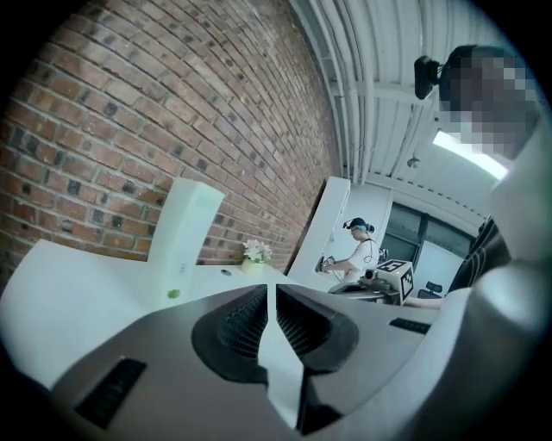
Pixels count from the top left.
Of the spot at pixel x=384, y=169 and the spot at pixel x=306, y=119, nearest the camera position is the spot at pixel x=306, y=119.
The spot at pixel x=296, y=245 lies at a distance from the spot at pixel x=348, y=169 of about 1.74 meters.
Of the spot at pixel x=153, y=207 and the spot at pixel x=296, y=245, the shallower in depth is the spot at pixel x=153, y=207.
